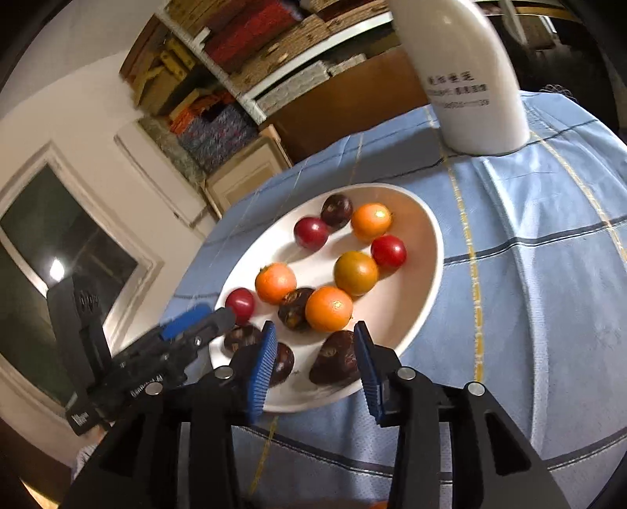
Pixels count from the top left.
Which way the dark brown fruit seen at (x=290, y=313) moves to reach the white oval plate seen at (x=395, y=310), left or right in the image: right.
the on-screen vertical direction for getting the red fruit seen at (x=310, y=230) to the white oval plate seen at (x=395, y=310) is down
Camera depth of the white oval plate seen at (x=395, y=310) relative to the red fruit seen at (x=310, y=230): closer.
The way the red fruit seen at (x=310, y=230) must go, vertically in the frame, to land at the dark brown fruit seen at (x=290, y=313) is down.
